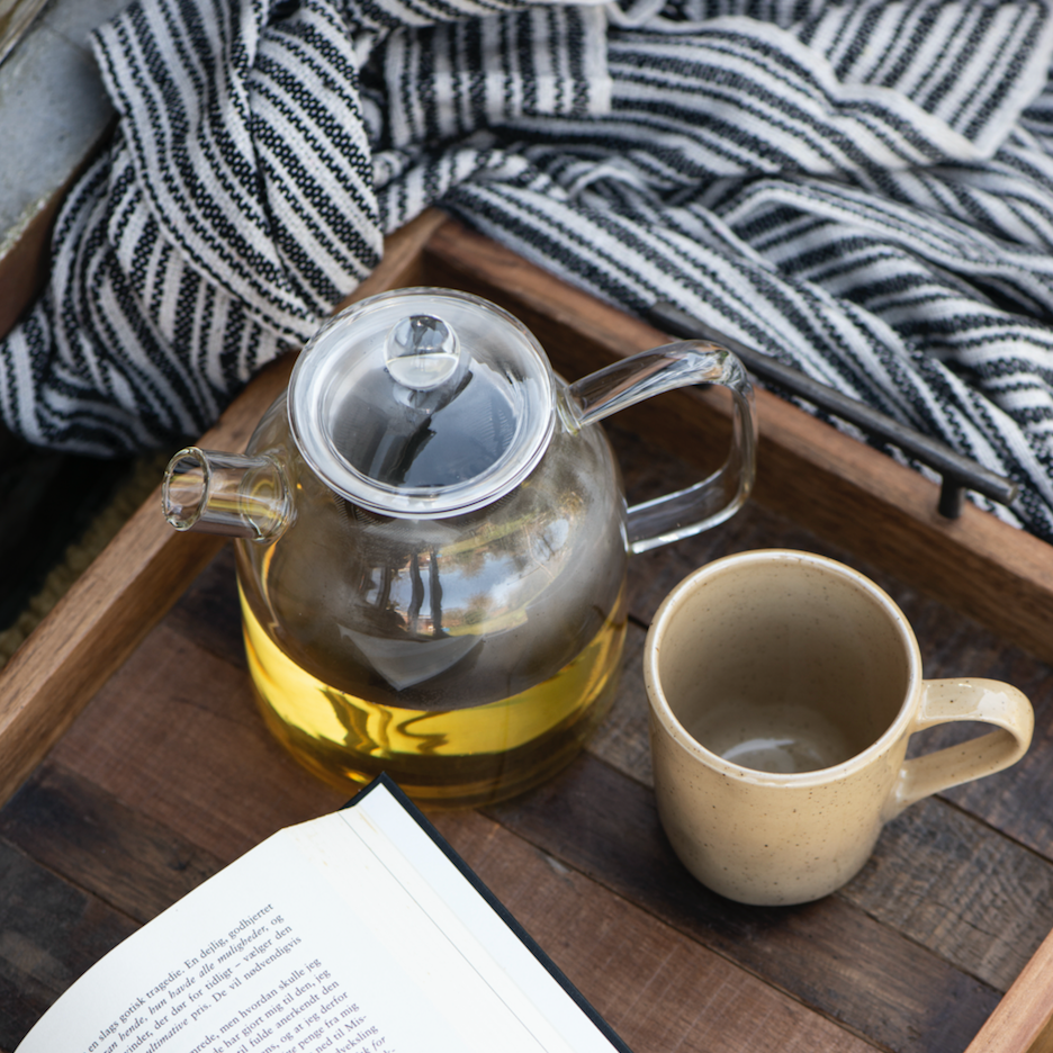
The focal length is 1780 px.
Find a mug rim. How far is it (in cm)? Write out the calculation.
Position in the image: (754, 773)
Edge pixels: (644, 654), (918, 687)
Size in the image = sqrt((918 - 644)**2 + (687 - 654)**2) = 276 px
Real size ~ 8.6 cm
Distance = focal length * real size / size in the image = 1780 * 8.6 / 276 = 55.5 cm
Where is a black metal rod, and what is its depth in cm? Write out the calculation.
Position in the image: (851, 410)
Edge pixels: (655, 305), (1009, 501)
Size in the image = sqrt((1009 - 655)**2 + (501 - 305)**2) = 405 px
Real size ~ 14.6 cm
Distance = focal length * real size / size in the image = 1780 * 14.6 / 405 = 64.2 cm
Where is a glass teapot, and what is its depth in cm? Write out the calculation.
Position in the image: (442, 540)
Edge pixels: (298, 756), (681, 342)
Size in the image = sqrt((681 - 298)**2 + (756 - 342)**2) = 564 px
Real size ~ 17.8 cm
Distance = focal length * real size / size in the image = 1780 * 17.8 / 564 = 56.2 cm
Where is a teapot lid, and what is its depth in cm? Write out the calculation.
Position in the image: (423, 403)
Edge pixels: (288, 405), (551, 398)
Size in the image = sqrt((551 - 288)**2 + (405 - 398)**2) = 263 px
Real size ~ 8.0 cm
Distance = focal length * real size / size in the image = 1780 * 8.0 / 263 = 54.1 cm
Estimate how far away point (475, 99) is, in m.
0.710
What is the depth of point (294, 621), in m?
0.577
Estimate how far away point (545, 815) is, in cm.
63.7
